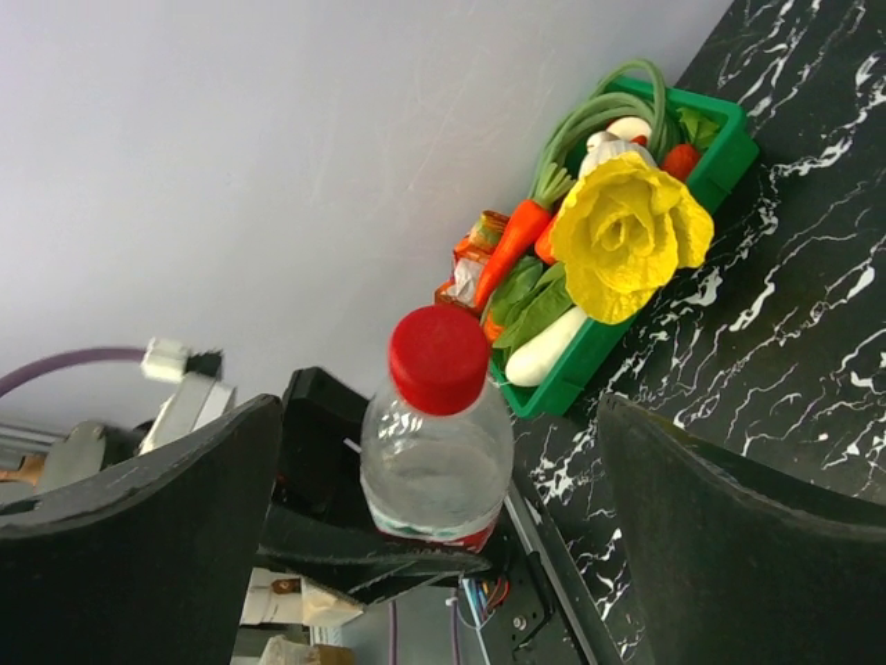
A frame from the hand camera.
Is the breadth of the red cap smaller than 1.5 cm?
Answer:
no
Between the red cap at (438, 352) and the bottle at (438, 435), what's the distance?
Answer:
approx. 4.7 cm
